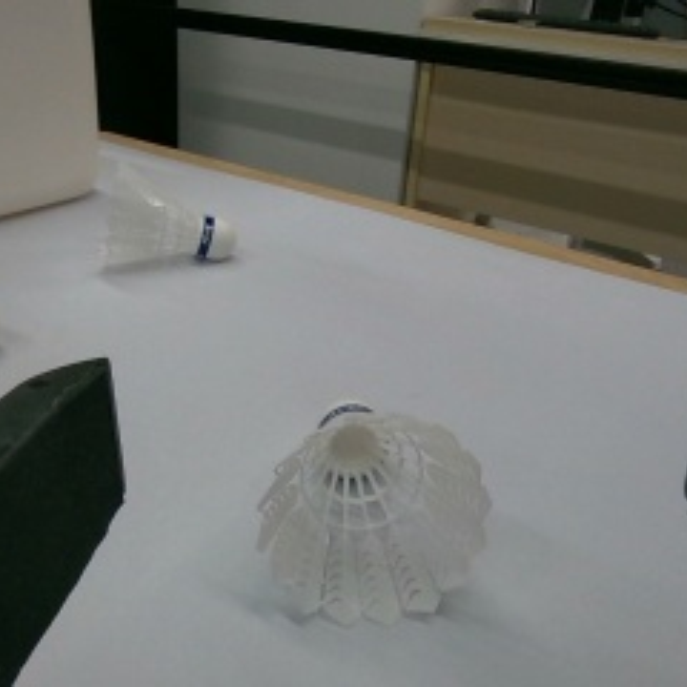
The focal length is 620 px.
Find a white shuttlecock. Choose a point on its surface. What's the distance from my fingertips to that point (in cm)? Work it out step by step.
Where the fingertips would meet: pixel (397, 379), depth ≈ 11.2 cm
White shuttlecock: pixel (376, 505), depth ≈ 21.1 cm
Forward = object depth − fingertip depth = 21.1 − 11.2 = 9.9 cm
Right of the fingertips ≈ 0.1 cm
Down from the fingertips ≈ 4.9 cm
Distance = √(forward² + right² + down²) = √(9.9² + 0.1² + 4.9²) = 11.0 cm
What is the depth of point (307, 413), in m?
0.26
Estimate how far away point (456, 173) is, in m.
1.54
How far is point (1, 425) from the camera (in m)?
0.07
